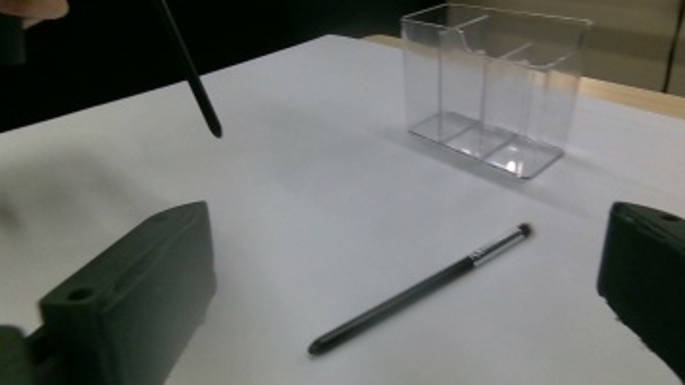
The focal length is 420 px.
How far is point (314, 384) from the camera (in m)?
0.19
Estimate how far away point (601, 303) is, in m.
0.21
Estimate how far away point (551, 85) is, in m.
0.27
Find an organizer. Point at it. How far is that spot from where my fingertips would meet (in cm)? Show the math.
Where the fingertips would meet: at (401, 214), depth ≈ 11.2 cm
Organizer: at (493, 60), depth ≈ 27.8 cm
Ahead = object depth − fingertip depth = 27.8 − 11.2 = 16.6 cm
Right of the fingertips ≈ 7.4 cm
Down from the fingertips ≈ -9.3 cm
Straight-line distance = √(ahead² + right² + down²) = √(16.6² + 7.4² + (-9.3)²) = 20.4 cm
